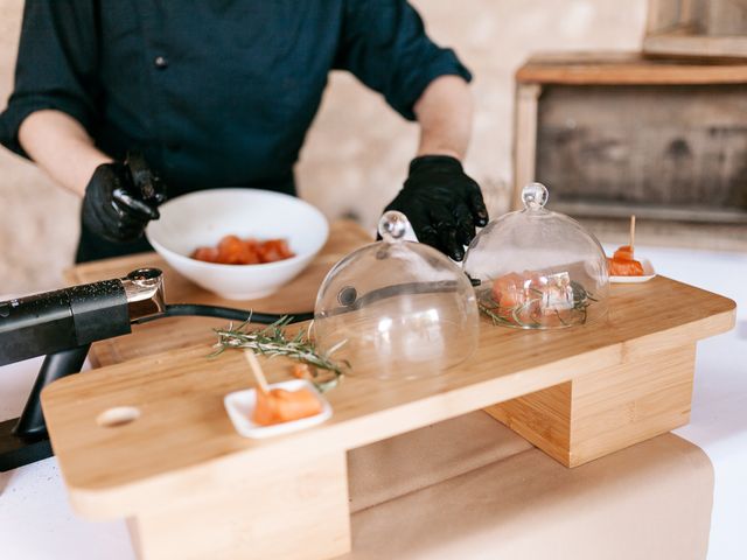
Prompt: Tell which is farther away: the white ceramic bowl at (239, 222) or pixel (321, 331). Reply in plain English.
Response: In terms of distance to the camera, between the white ceramic bowl at (239, 222) and pixel (321, 331) the larger belongs to the white ceramic bowl at (239, 222).

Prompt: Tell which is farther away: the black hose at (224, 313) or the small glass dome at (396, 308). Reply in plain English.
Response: In terms of distance to the camera, between the black hose at (224, 313) and the small glass dome at (396, 308) the larger belongs to the black hose.

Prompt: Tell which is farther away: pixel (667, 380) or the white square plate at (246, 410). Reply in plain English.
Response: In terms of distance to the camera, between pixel (667, 380) and the white square plate at (246, 410) the larger belongs to pixel (667, 380).

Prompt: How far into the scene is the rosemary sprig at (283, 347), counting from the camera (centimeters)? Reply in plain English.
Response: The rosemary sprig at (283, 347) has a depth from the camera of 105 cm.

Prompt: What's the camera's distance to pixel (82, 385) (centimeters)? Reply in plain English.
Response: The camera is separated from pixel (82, 385) by 101 cm.

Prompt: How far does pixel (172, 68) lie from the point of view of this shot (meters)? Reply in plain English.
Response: Relative to the camera, pixel (172, 68) sits at a depth of 1.61 m.

